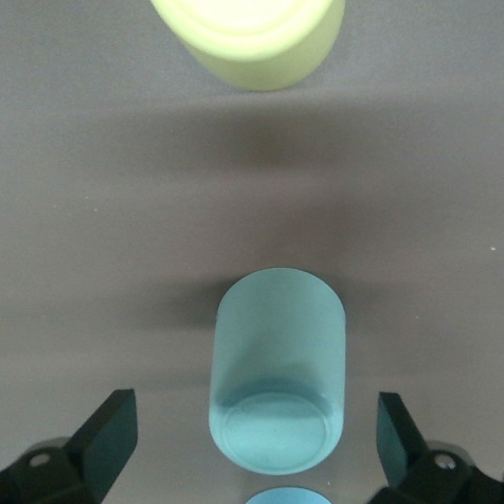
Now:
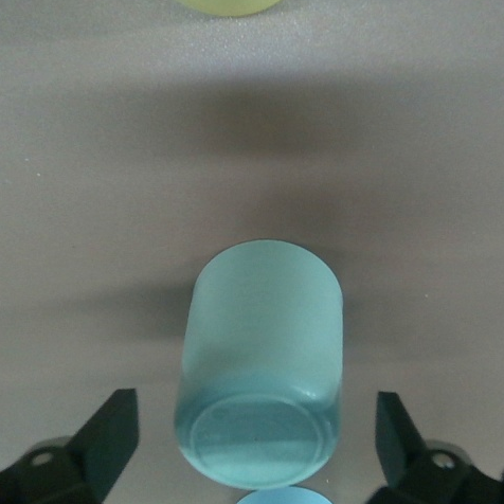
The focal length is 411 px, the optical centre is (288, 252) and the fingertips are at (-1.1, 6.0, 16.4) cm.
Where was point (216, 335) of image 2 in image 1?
[241, 347]
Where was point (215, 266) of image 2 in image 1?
[238, 289]
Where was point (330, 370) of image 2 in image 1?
[336, 376]
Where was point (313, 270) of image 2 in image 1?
[322, 294]
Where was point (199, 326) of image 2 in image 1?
[226, 340]
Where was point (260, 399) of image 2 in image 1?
[279, 398]
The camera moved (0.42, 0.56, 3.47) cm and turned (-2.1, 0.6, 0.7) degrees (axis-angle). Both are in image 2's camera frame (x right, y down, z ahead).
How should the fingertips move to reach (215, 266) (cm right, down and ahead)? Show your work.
Same point in image 1: (238, 289)
Lens distortion: small
Without the rotation = (238, 289) rotated by (2.1, -0.6, -0.7) degrees = (234, 275)
Shift in x = 234 − 215 = 19 px
Pixels from centre = 234 − 288 = -54 px
Depth = (focal length × move right − pixels from centre × move ahead) / shift = (411 × 0.42 − (-54) × 3.47) / 19 = (172.62 − (-187.38)) / 19 = 360 / 19 = 18.9 cm
Right of the camera = (x − centre x) × depth / focal length = (215 − 288) × 18.9 / 411 = -3.4 cm
Down from the camera = (y − centre y) × depth / focal length = (266 − 252) × 18.9 / 411 = 0.6 cm
Offset = (right, down, depth) − fingertips = (-3.4, 0.6, 18.9) − (-1.1, 6.0, 16.4) = (-2.3, -5.4, 2.5) cm
If I closed now, would that point be between the fingertips? no
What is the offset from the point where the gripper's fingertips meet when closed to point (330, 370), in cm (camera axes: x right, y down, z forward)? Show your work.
Same point in image 1: (336, 376)
Lens distortion: small, but there's too little parallax to triangulate reliably
Depth by eye ≈ 14.5 cm
Right of the camera = (x − centre x) × depth / focal length = (330 − 288) × 14.5 / 411 = 1.5 cm
Down from the camera = (y − centre y) × depth / focal length = (370 − 252) × 14.5 / 411 = 4.2 cm
Offset = (right, down, depth) − fingertips = (1.5, 4.2, 14.5) − (-1.1, 6.0, 16.4) = (2.6, -1.8, -1.9) cm
If I closed now, would that point be between the fingertips? no
